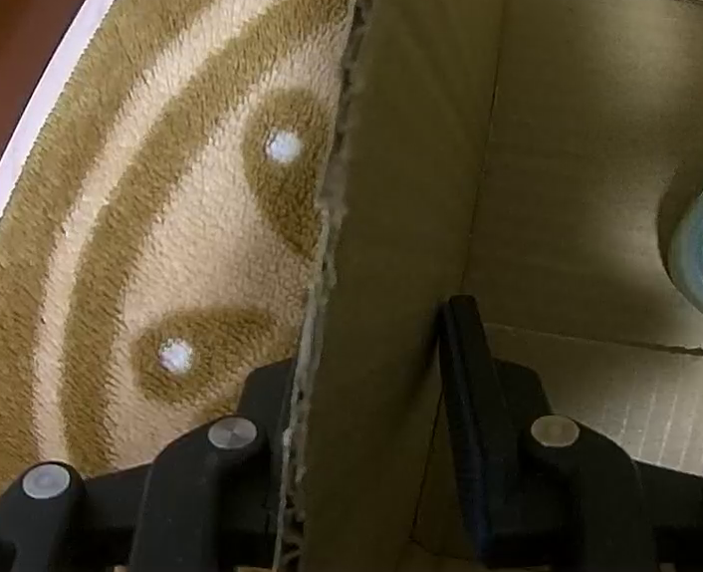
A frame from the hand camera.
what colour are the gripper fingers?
The gripper fingers are black.
Measure the straight-line distance from the point at (361, 35) to the brown patterned rug seen at (201, 106). A rough figure will do.
15 centimetres
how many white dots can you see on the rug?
There are two white dots visible on the rug.
Give me the depth of the brown patterned rug seen at (201, 106). A rough figure will do.
19 centimetres
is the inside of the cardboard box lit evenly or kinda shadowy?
It's shadowy, with the near wall of the box noticeably dark.
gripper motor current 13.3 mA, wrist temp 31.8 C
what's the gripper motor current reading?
The gripper motor current is 13.3 mA.
